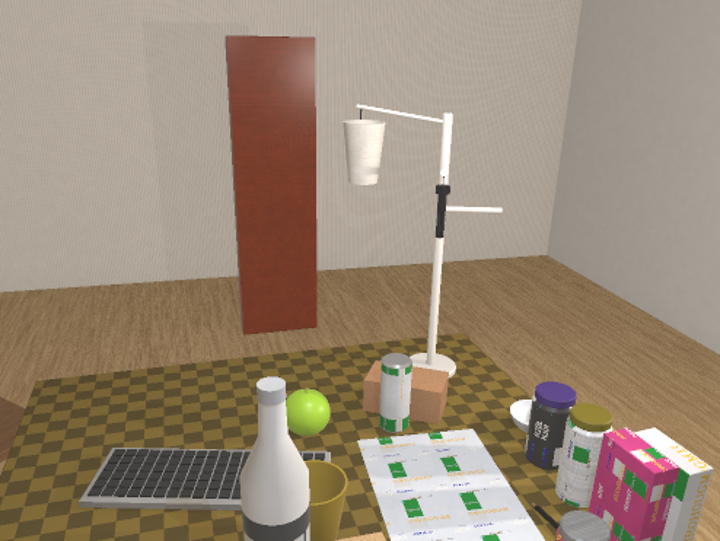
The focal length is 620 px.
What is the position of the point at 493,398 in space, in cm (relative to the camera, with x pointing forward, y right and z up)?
(118.9, 25.8, -25.1)

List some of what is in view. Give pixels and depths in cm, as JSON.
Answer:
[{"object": "cup", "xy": [363, 149], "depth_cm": 109.7}]

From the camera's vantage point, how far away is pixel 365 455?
101.0cm

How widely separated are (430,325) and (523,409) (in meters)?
0.25

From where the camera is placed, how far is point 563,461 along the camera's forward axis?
89.8 cm

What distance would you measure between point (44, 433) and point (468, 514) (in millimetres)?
724

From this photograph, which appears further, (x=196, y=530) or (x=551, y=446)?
(x=551, y=446)

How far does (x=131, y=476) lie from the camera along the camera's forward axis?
0.92 m

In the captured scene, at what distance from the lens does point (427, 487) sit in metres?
0.94

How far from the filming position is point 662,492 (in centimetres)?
71.8

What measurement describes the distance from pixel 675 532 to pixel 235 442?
0.67 m

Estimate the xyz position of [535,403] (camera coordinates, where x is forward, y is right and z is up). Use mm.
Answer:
(967, 277, -211)

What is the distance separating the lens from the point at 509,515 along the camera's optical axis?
883mm

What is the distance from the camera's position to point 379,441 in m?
1.05

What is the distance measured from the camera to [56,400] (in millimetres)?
1151

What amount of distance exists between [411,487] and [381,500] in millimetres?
57
